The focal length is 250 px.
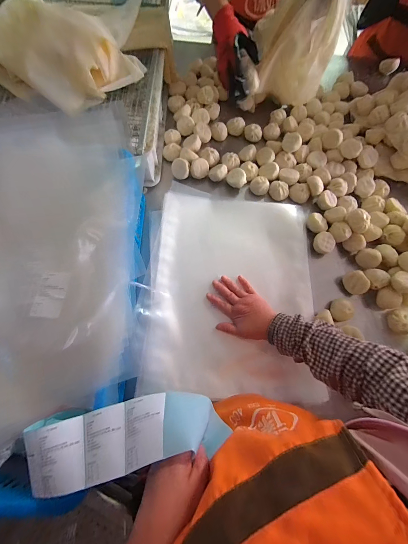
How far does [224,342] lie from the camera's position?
0.525 metres

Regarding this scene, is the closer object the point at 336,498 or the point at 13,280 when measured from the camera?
the point at 336,498

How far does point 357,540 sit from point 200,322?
391mm

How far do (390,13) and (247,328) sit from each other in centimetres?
106.0

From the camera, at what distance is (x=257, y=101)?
2.275 ft

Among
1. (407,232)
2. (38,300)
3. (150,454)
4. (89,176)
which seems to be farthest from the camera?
(407,232)

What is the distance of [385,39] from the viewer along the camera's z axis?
0.772 metres

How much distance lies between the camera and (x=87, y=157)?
47.9cm

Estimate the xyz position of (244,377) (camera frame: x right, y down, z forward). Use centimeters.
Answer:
(8.2, 21.1, 50.4)

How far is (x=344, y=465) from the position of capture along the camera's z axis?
204mm

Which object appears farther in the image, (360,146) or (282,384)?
(360,146)

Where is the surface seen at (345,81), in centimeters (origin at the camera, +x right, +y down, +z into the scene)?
(43.3, -58.3, 72.9)

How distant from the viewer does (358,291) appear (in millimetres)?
566

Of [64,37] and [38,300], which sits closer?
[38,300]

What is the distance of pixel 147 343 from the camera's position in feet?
1.634

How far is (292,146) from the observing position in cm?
62.1

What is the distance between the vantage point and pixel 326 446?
0.228m

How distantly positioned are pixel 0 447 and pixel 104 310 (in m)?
0.255

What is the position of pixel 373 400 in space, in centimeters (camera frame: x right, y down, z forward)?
(21.6, 16.3, 32.1)

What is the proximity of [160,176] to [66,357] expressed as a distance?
1.550 ft

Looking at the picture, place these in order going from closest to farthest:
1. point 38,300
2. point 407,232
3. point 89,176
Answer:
point 38,300
point 89,176
point 407,232

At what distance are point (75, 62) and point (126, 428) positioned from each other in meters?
0.696

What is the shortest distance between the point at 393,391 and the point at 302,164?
0.546 metres
